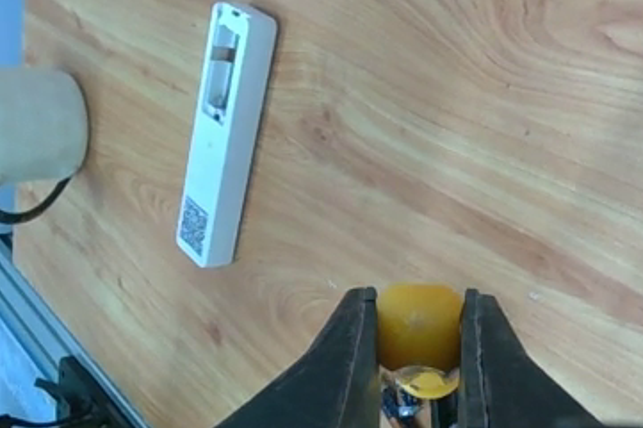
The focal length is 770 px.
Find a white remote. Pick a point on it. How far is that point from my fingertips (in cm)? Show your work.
Where the fingertips would meet: pixel (385, 309), depth ≈ 14.9 cm
White remote: pixel (243, 29), depth ≈ 39.4 cm
Forward = object depth - fingertip depth = 39.4 - 14.9 = 24.5 cm
Right of the fingertips ≈ -8.3 cm
Down from the fingertips ≈ -11.5 cm
Total distance = √(forward² + right² + down²) = √(24.5² + (-8.3)² + (-11.5)²) = 28.3 cm
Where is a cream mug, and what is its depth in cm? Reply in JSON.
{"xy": [6, 109], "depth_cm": 53.1}
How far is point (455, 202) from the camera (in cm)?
33.1
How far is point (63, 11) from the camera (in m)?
0.597
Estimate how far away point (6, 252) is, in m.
0.750
